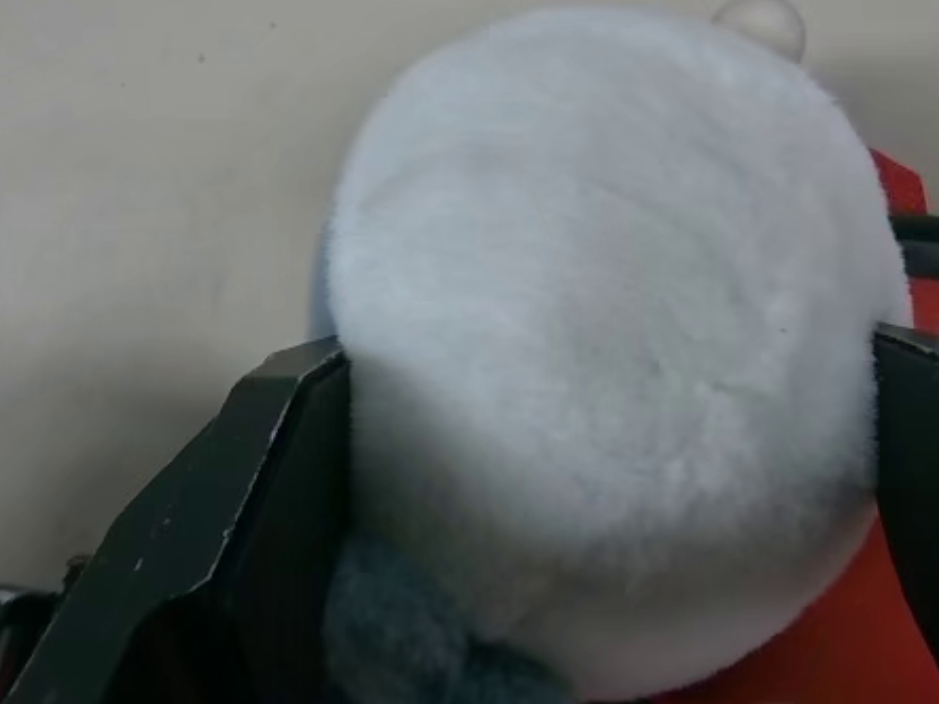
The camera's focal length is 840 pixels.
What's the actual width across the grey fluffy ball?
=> Approx. 0.055 m
